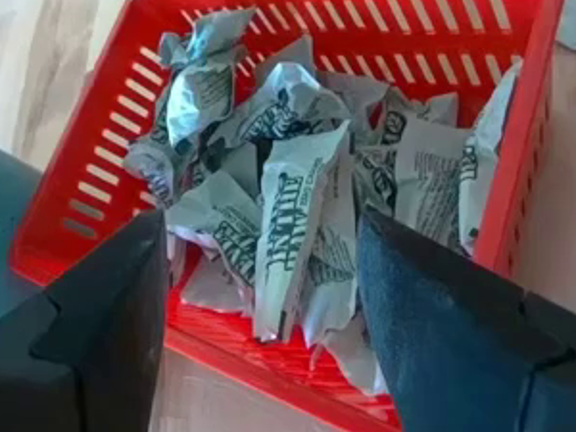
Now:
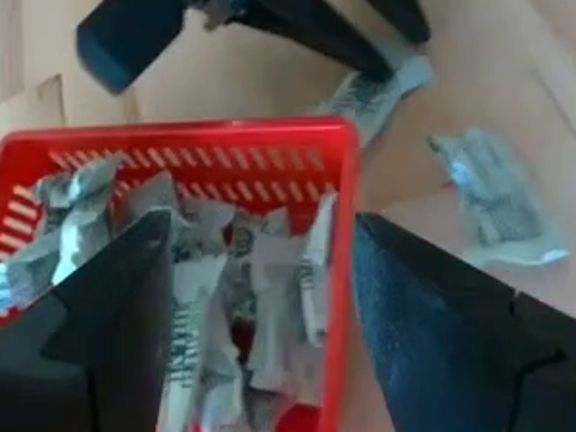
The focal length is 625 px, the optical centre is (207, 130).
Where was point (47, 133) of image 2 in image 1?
out of view
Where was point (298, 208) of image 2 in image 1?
[471, 94]
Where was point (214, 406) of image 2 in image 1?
[320, 307]
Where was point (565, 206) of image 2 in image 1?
out of view
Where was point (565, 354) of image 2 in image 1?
on the gripper
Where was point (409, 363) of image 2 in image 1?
on the gripper
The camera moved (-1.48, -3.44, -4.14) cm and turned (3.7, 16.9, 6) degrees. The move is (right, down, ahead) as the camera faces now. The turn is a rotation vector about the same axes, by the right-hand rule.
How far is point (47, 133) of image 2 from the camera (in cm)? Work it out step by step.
Match in image 1: out of view, so can't triangulate
Estimated depth: about 25.5 cm
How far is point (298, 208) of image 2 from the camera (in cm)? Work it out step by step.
Match in image 1: (471, 94)
Lens distortion: small
Without the rotation = (471, 94) rotated by (-3.7, -16.9, -6) degrees = (270, 120)
Parallax in y = 120 - 208 = -88 px
Pixels from centre = 120 - 130 = -10 px
Depth = (focal length * move down - pixels from centre * move ahead) / parallax = (625 * (-3.44) - (-10) * (-4.14)) / (-88) = (-2150 - 41.4) / (-88) = -2191.4 / (-88) = 24.9 cm
